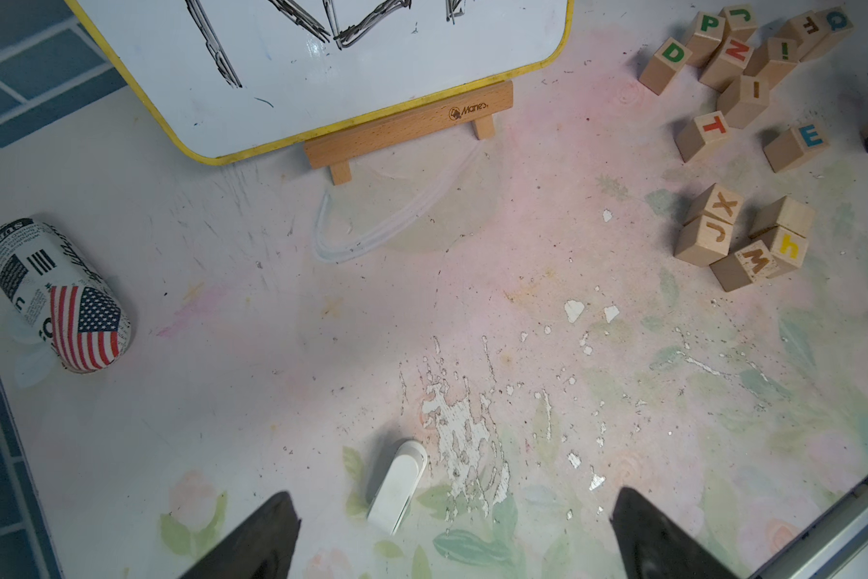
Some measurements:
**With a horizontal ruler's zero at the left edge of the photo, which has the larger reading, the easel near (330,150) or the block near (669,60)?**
the block

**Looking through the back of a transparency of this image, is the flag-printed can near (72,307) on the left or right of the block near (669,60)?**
right

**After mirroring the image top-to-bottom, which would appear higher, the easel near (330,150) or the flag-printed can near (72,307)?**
the flag-printed can

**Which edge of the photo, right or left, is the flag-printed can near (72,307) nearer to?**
left

